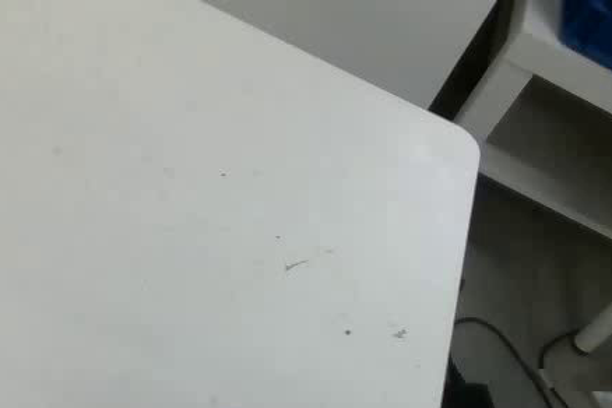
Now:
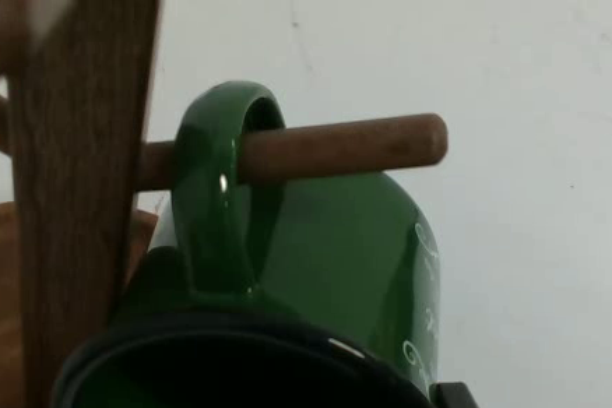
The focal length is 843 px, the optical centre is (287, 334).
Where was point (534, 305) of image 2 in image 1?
[120, 363]
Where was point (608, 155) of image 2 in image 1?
[171, 254]
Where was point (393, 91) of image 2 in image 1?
[13, 238]
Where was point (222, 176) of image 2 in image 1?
out of view
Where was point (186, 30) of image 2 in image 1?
out of view
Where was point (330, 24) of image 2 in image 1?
out of view
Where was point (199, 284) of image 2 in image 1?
out of view
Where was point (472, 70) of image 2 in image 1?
[71, 212]
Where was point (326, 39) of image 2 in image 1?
out of view
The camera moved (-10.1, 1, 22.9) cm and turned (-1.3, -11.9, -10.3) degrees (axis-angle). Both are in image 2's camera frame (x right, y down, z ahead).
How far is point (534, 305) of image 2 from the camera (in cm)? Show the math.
Match in image 1: (120, 363)
Lens distortion: small
Without the rotation = (120, 363) rotated by (1.3, 11.9, 10.3) degrees = (296, 329)
Disparity in x = 296 - 534 = -238 px
Pixels from centre = 296 - 287 = 9 px
Depth = (focal length * move right - pixels from centre * move ahead) / disparity = (843 * (-10.1) - 9 * 22.9) / (-238) = (-8514.3 - 206.1) / (-238) = -8720.4 / (-238) = 36.6 cm
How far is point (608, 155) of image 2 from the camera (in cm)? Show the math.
Match in image 1: (171, 254)
Lens distortion: small
Without the rotation = (171, 254) rotated by (1.3, 11.9, 10.3) degrees = (364, 231)
Disparity in x = 364 - 608 = -244 px
Pixels from centre = 364 - 287 = 77 px
Depth = (focal length * move right - pixels from centre * move ahead) / disparity = (843 * (-10.1) - 77 * 22.9) / (-244) = (-8514.3 - 1763.3) / (-244) = -10277.6 / (-244) = 42.1 cm
